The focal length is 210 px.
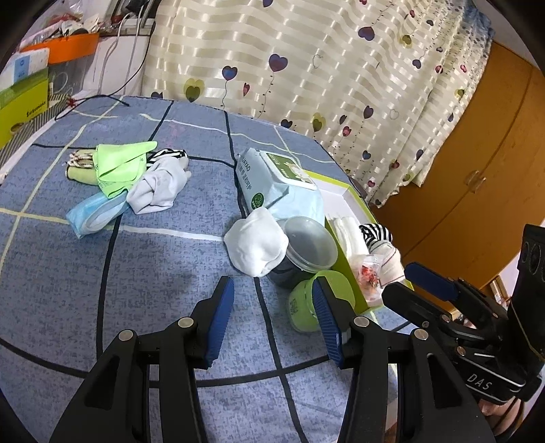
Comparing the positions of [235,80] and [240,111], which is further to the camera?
[240,111]

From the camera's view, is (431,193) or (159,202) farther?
(431,193)

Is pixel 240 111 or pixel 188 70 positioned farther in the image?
pixel 240 111

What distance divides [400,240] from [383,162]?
1.428 ft

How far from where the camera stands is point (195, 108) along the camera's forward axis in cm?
47.9

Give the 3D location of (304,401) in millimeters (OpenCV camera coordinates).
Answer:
(33, 169, 151)

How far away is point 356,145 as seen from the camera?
0.892 m

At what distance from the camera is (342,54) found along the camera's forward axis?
1.670ft

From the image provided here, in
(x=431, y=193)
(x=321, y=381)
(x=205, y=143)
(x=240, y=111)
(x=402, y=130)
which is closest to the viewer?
(x=321, y=381)

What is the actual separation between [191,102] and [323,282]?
0.624 m

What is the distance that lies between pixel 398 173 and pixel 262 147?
804 millimetres

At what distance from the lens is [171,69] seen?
1.386 feet

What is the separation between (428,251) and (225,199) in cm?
104.8

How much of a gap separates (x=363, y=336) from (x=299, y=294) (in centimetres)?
13.6

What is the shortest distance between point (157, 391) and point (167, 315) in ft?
0.237

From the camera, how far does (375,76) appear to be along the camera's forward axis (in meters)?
0.593

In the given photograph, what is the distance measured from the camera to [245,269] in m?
0.206

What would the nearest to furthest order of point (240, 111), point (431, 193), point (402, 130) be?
point (240, 111) < point (402, 130) < point (431, 193)

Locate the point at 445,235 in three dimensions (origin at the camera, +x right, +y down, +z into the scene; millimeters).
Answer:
(859, 34, 767)

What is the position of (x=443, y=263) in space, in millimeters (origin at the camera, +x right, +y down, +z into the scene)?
(857, 175, 769)

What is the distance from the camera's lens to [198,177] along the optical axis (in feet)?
0.986

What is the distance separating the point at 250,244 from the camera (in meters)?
0.194

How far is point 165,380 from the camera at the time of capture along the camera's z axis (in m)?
0.045
